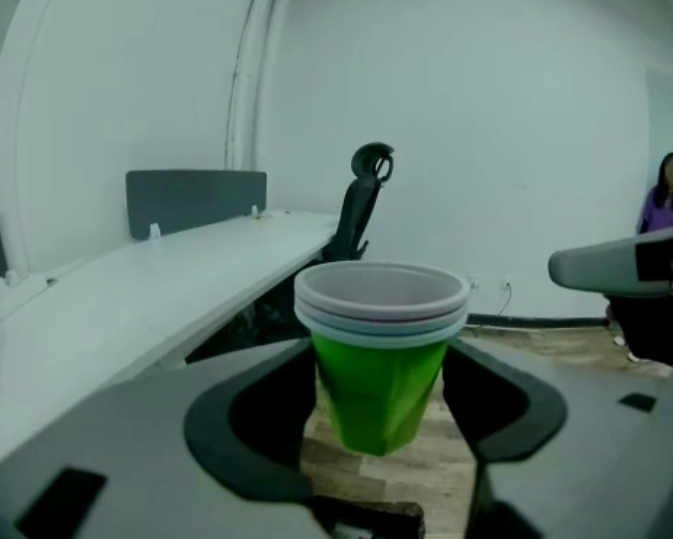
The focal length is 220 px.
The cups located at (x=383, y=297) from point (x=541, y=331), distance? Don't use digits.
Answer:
two thousand twenty millimetres
